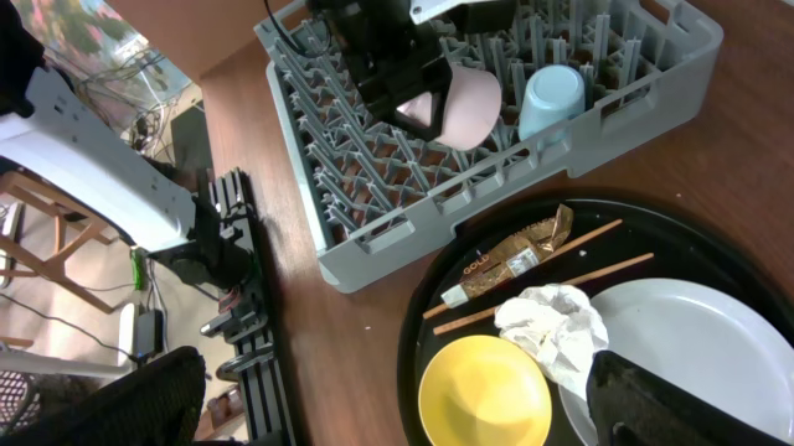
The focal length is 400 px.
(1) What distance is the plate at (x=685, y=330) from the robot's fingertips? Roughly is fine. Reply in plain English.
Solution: About 15in.
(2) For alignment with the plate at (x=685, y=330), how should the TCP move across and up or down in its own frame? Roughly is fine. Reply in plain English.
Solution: It's 11in to the right and 7in down.
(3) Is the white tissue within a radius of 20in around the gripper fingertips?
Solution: Yep
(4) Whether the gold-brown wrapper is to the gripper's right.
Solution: Yep
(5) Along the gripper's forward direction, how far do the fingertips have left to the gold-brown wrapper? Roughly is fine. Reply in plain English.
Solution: Still 13in.
